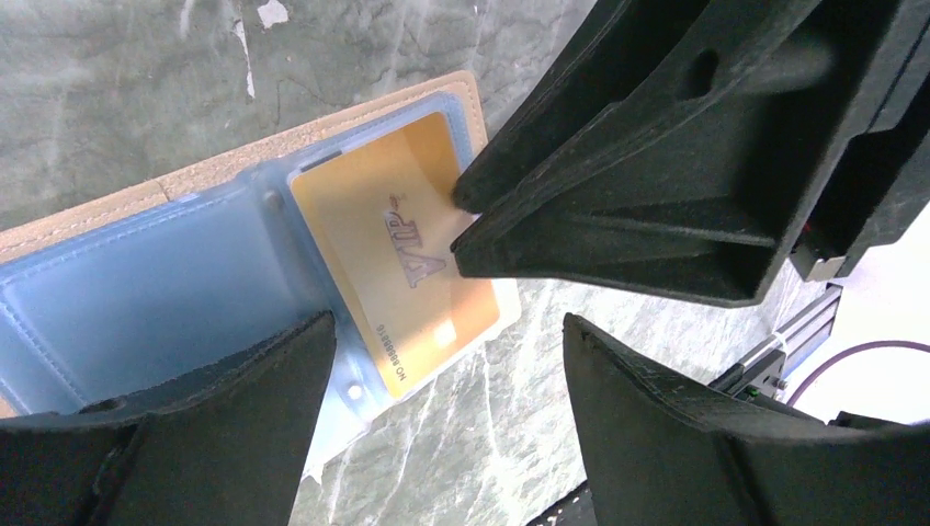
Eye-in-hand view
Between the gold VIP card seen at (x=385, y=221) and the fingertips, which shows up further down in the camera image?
The fingertips.
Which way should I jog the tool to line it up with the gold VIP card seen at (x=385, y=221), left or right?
Left.
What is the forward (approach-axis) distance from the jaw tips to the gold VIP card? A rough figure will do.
About 1 in.
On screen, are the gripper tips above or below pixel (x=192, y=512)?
Above.
